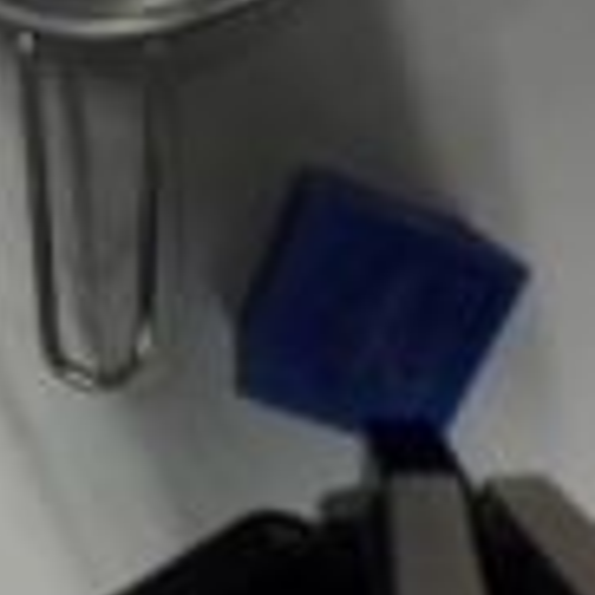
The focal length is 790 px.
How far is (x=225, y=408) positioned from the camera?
0.252 m

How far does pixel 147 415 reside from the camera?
25.0cm

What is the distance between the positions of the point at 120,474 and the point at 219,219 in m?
0.091

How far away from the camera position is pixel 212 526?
0.263 m

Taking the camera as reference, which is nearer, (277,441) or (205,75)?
(205,75)

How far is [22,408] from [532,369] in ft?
0.536

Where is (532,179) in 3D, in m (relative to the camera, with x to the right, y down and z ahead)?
(0.069, -0.034, 0.240)

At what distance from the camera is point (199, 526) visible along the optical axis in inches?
10.33

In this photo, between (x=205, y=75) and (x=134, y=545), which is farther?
(x=134, y=545)

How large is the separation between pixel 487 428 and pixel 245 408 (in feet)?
0.261

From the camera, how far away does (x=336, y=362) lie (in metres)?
0.199

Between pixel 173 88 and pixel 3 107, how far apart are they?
0.048 meters

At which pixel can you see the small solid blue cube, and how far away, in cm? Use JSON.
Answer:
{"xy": [375, 304], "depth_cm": 19.7}

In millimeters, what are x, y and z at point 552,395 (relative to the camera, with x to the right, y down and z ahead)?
(82, 32, 259)

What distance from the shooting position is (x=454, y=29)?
0.746 feet

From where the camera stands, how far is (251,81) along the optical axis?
226 mm

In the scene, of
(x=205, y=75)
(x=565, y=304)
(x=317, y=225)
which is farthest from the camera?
(x=565, y=304)

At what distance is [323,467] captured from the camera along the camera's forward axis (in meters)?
0.260
